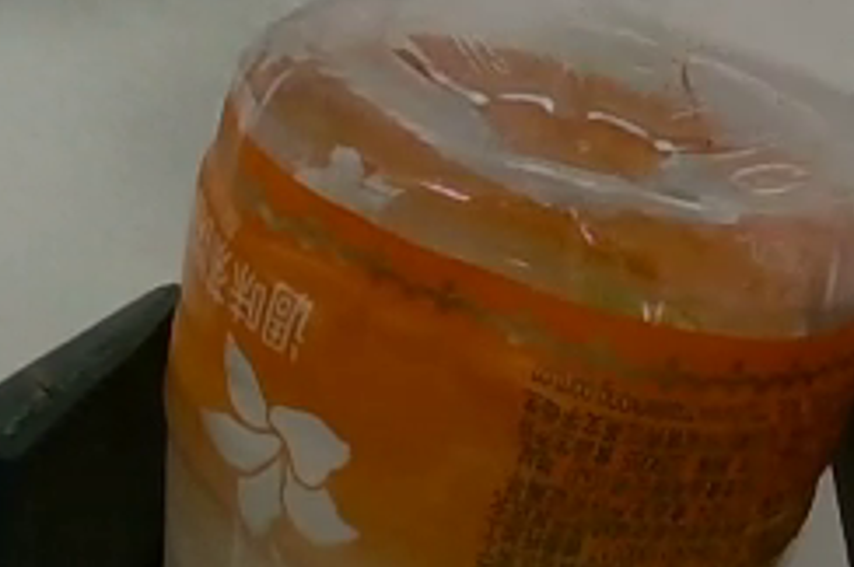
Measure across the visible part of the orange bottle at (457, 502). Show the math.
True size ~ 5.5 cm
Edge pixels: (169, 464), (794, 547)
Size in the image = sqrt((794 - 169)**2 + (547 - 464)**2) = 630 px
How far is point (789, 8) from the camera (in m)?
0.18
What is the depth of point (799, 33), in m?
0.18
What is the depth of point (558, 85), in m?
0.13
